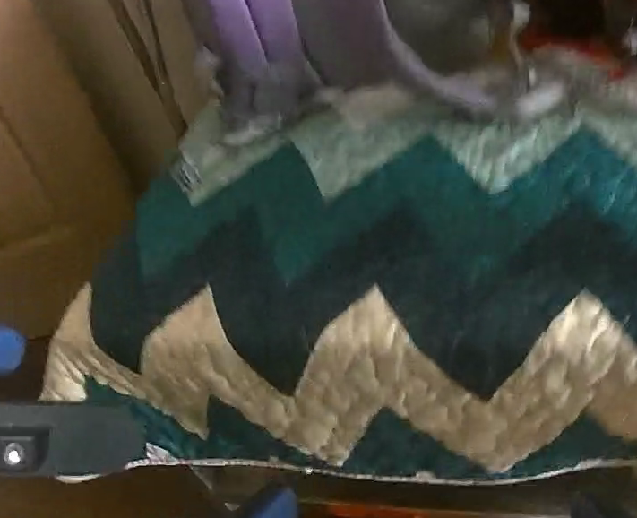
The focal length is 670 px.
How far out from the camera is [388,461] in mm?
517

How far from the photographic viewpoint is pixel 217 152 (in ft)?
2.238

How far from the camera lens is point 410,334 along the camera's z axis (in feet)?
1.407

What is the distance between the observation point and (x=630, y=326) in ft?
1.223

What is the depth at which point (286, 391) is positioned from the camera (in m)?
0.483

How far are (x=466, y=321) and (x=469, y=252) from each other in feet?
0.215

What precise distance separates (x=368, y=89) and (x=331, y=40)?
0.375 ft

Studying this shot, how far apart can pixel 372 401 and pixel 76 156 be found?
2.282ft

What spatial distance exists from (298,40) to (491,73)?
18.3 centimetres

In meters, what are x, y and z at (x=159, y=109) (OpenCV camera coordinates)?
(-0.232, -0.216, 0.930)

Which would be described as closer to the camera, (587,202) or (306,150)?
(587,202)

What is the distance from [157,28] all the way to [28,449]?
76.8 cm

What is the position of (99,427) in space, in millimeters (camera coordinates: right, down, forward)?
(-61, 43, 171)

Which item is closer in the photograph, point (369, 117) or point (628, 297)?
point (628, 297)

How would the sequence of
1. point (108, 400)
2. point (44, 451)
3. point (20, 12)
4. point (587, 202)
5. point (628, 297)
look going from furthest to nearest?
point (20, 12) > point (108, 400) > point (587, 202) > point (628, 297) > point (44, 451)

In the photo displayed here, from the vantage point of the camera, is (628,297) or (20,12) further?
(20,12)

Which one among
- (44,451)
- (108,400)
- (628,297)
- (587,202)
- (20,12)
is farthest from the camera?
(20,12)

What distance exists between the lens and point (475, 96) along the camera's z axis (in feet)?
1.846

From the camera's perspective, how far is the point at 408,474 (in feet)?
1.727

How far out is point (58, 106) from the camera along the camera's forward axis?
2.988 ft

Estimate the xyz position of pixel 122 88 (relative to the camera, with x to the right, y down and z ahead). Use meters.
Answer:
(-0.288, -0.248, 0.919)

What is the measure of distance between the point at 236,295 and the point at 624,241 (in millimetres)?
286

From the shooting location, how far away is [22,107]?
90.8 cm
